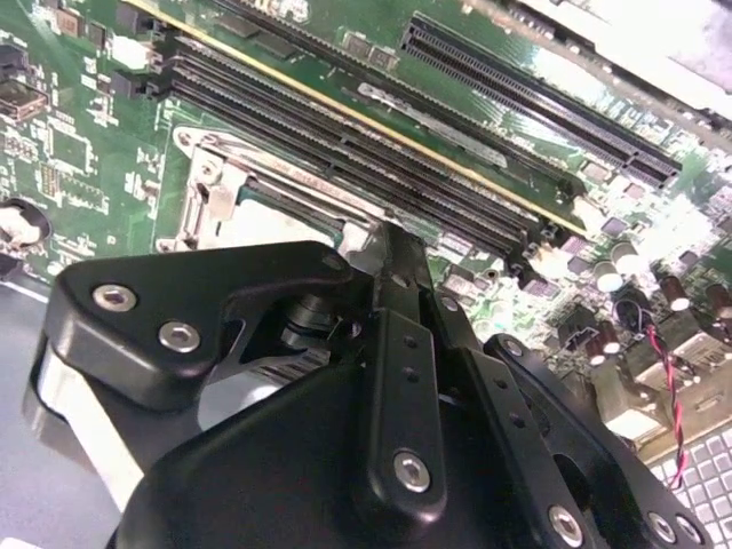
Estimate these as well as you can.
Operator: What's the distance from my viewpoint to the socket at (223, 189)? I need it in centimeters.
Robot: 17.1 centimeters.
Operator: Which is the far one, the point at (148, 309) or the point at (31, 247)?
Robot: The point at (31, 247).
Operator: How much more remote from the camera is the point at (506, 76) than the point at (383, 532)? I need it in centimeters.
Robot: 6.6 centimeters.
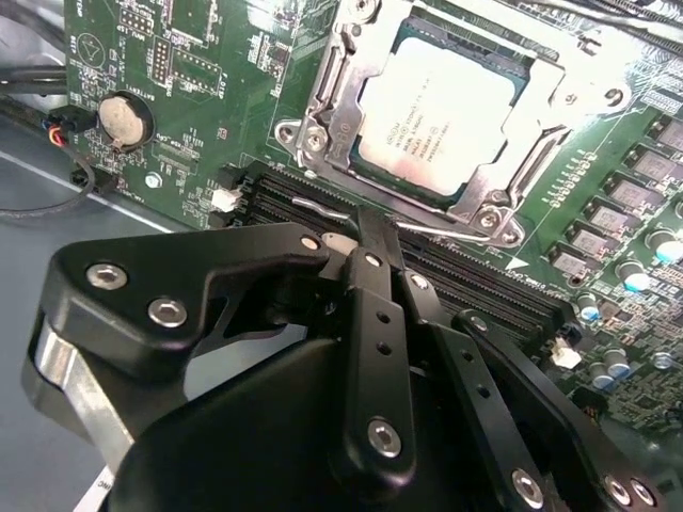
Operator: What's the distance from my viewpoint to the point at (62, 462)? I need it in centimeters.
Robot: 11.3 centimeters.
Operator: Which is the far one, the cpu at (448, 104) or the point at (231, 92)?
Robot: The point at (231, 92).
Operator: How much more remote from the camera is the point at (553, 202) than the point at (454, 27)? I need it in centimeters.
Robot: 2.4 centimeters.
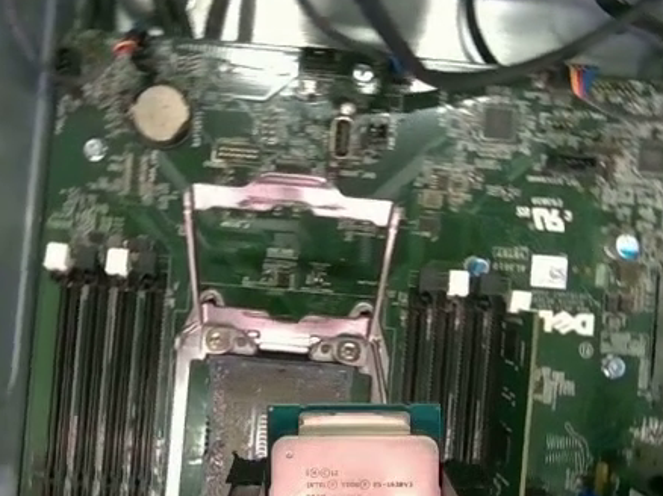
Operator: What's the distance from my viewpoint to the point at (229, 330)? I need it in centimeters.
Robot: 21.0 centimeters.
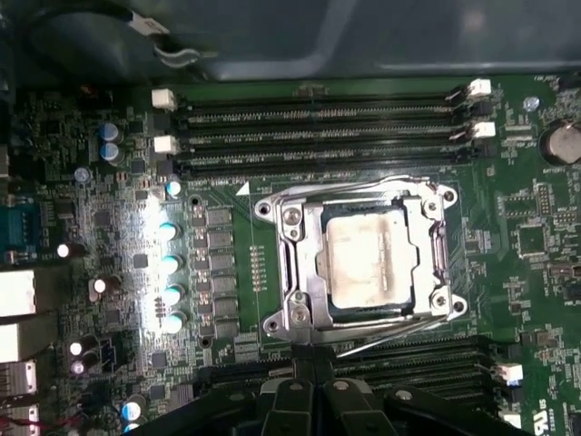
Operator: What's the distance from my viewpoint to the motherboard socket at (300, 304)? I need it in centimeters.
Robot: 17.0 centimeters.
